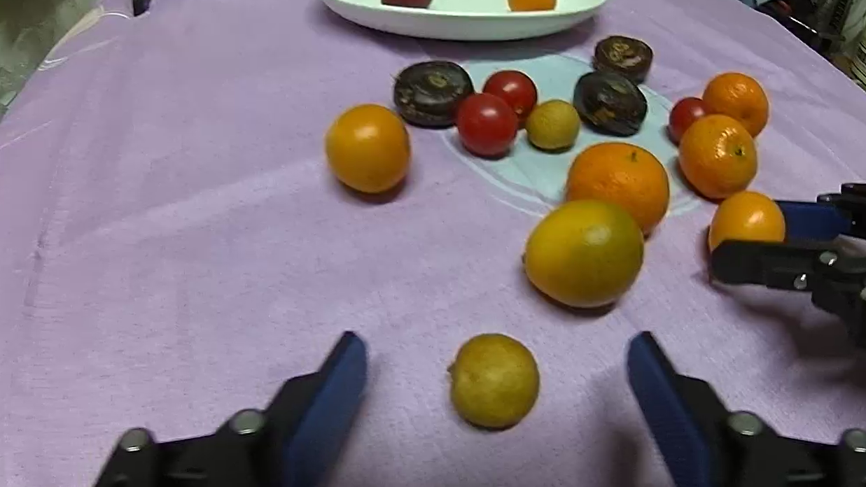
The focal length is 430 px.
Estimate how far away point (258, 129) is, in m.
0.198
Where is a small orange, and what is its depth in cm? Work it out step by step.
Location: (622, 175)
Edge pixels: (574, 160), (668, 202)
Span in the image = sqrt((668 - 574)**2 + (202 - 160)**2) = 103 px
Real span ~ 4.1 cm
Depth = focal length * real span / span in the image = 430 * 4.1 / 103 = 17.1 cm
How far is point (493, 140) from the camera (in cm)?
19.2
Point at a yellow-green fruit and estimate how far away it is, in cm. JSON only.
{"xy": [493, 371], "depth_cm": 11.1}
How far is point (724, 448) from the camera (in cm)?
6.5
